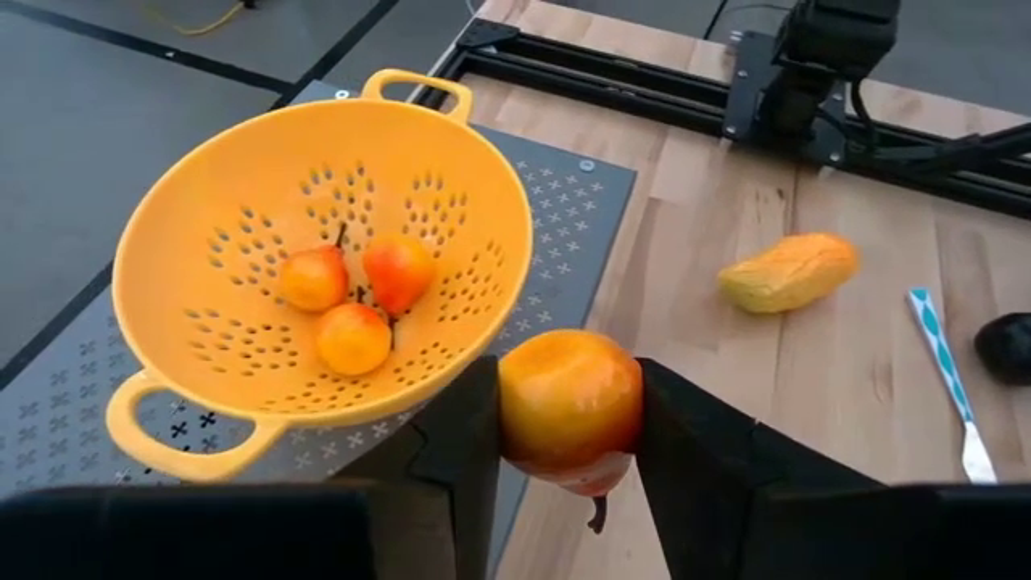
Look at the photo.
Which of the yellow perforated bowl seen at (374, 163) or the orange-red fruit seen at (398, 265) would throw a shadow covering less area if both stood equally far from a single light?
the orange-red fruit

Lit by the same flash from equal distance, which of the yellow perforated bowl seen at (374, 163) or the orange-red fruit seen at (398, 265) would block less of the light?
the orange-red fruit

